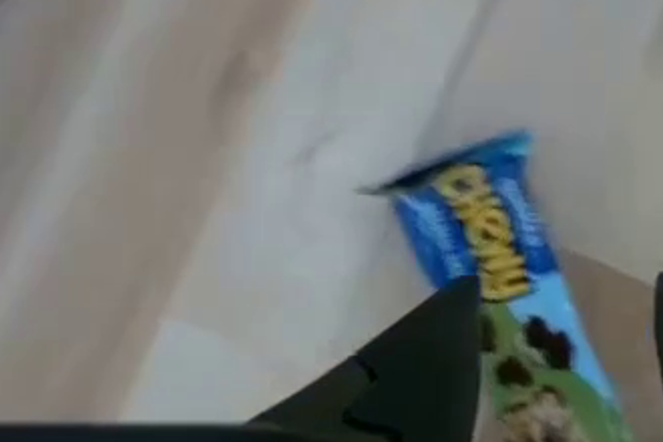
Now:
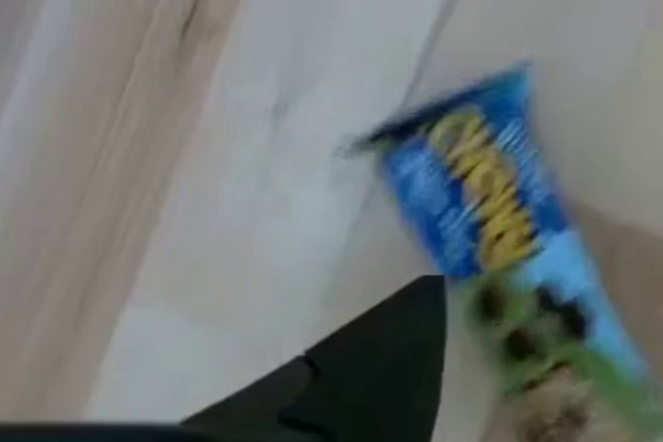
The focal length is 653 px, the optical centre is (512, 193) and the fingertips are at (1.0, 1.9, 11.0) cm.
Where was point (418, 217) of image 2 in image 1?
[427, 254]
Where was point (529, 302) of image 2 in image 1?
[519, 334]
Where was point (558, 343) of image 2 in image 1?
[543, 371]
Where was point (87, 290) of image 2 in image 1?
[127, 306]
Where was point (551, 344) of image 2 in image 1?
[537, 372]
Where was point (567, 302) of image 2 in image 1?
[553, 336]
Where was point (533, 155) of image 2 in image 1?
[528, 207]
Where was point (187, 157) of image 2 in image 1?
[223, 192]
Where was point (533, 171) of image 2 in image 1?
[528, 220]
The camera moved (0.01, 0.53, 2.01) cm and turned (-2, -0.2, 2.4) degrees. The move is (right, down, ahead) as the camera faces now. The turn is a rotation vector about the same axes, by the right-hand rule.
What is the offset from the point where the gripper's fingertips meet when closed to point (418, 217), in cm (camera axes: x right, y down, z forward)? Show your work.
In image 1: (427, 254)
Lens distortion: small
Corrected for the turn = (427, 254) rotated by (2, 0.2, -2.4) degrees = (432, 235)
Parallax in y = 235 − 217 = 18 px
Pixels from centre = 235 − 193 = 42 px
Depth = (focal length × move down − pixels from centre × move ahead) / parallax = (653 × 0.53 − 42 × 2.01) / 18 = (346.09 − 84.42) / 18 = 261.67 / 18 = 14.5 cm
Right of the camera = (x − centre x) × depth / focal length = (418 − 512) × 14.5 / 653 = -2.1 cm
Down from the camera = (y − centre y) × depth / focal length = (217 − 193) × 14.5 / 653 = 0.5 cm
From the fingertips = (right, down, depth) − fingertips = (-2.1, 0.5, 14.5) − (1.0, 1.9, 11.0) = (-3.1, -1.4, 3.5) cm
Between the fingers? no
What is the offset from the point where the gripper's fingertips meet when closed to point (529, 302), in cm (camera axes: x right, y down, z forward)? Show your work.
In image 1: (519, 334)
Lens distortion: small
Corrected for the turn = (519, 334) rotated by (2, 0.2, -2.4) degrees = (527, 310)
Parallax in y = 310 − 302 = 8 px, too small to triangulate
Depth ≈ 13.3 cm
Right of the camera = (x − centre x) × depth / focal length = (529 − 512) × 13.3 / 653 = 0.3 cm
Down from the camera = (y − centre y) × depth / focal length = (302 − 193) × 13.3 / 653 = 2.2 cm
From the fingertips = (right, down, depth) − fingertips = (0.3, 2.2, 13.3) − (1.0, 1.9, 11.0) = (-0.7, 0.3, 2.3) cm
Between the fingers? no
